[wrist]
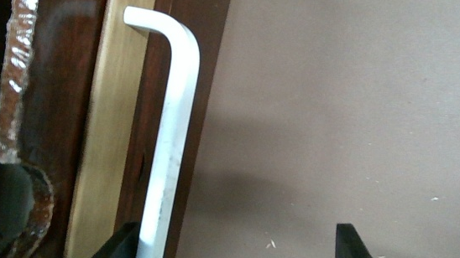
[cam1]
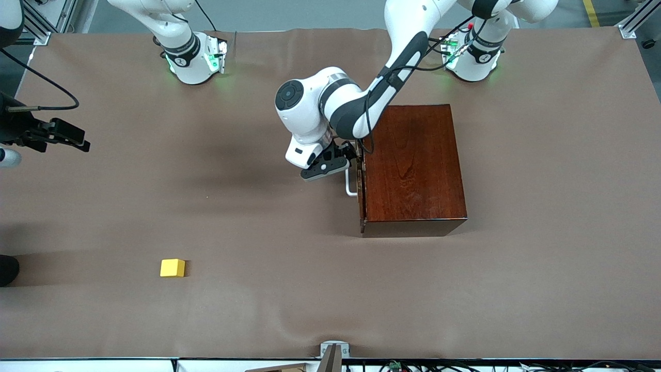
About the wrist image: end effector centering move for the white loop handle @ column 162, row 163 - left 0.028 meters, then up 0.047 meters
